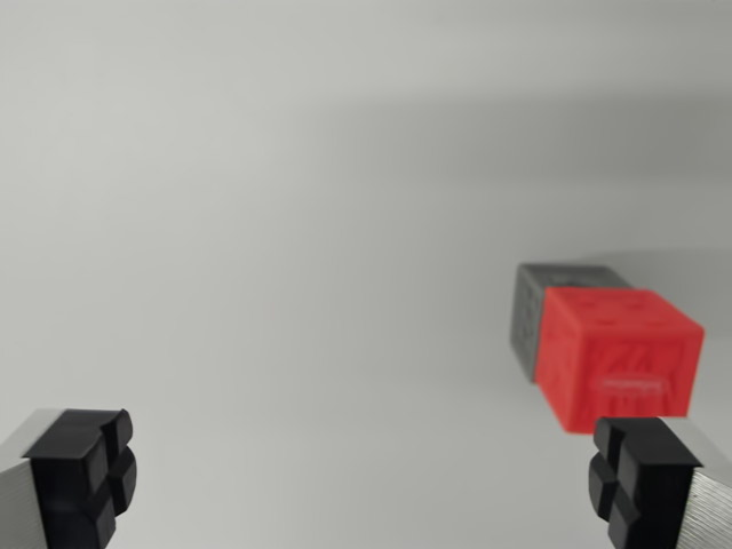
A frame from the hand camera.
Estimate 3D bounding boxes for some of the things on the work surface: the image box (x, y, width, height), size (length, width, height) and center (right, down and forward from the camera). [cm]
red cube: [536, 287, 167, 146], [5.8, 5.4, 10.7], [12.0, 3.0, 31.1] cm

